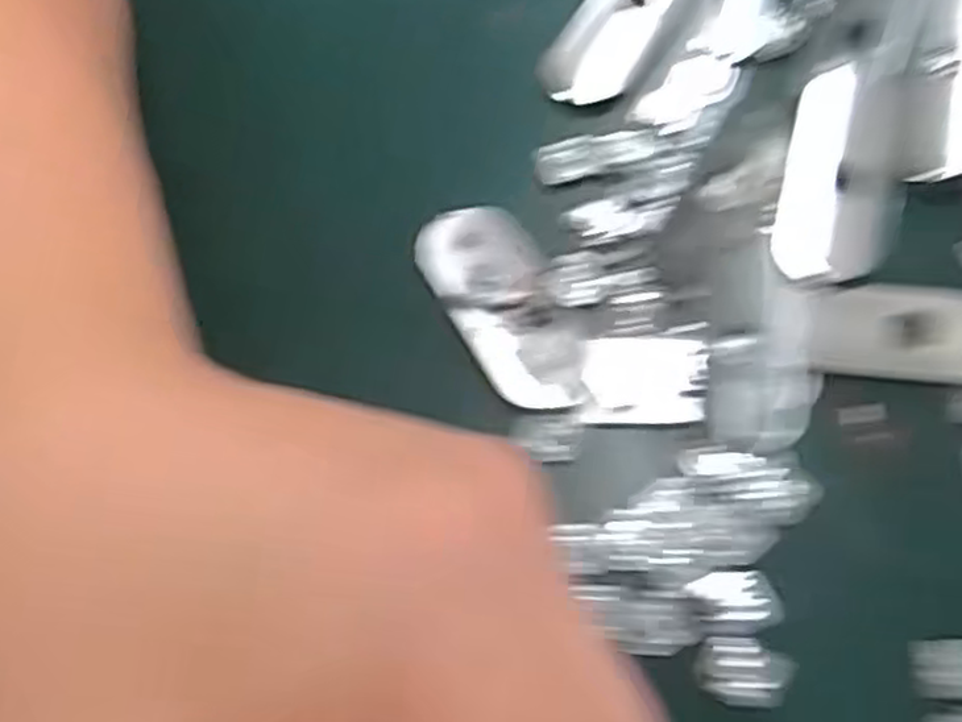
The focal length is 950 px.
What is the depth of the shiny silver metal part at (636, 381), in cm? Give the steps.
Edge pixels: (582, 378), (705, 378)
True size: about 2.5 cm
Size in the image = 705 - 582 = 123 px
Distance = focal length * true size / size in the image = 950 * 2.5 / 123 = 19.3 cm
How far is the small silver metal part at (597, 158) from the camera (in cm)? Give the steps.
Edge pixels: (534, 167), (659, 142)
True size: about 2.8 cm
Size in the image = sqrt((659 - 534)^2 + (167 - 142)^2) = 127 px
Distance = focal length * true size / size in the image = 950 * 2.8 / 127 = 20.9 cm
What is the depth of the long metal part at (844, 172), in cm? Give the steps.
Edge pixels: (853, 62), (808, 283)
True size: about 4.8 cm
Size in the image = sqrt((853 - 808)^2 + (283 - 62)^2) = 226 px
Distance = focal length * true size / size in the image = 950 * 4.8 / 226 = 20.2 cm
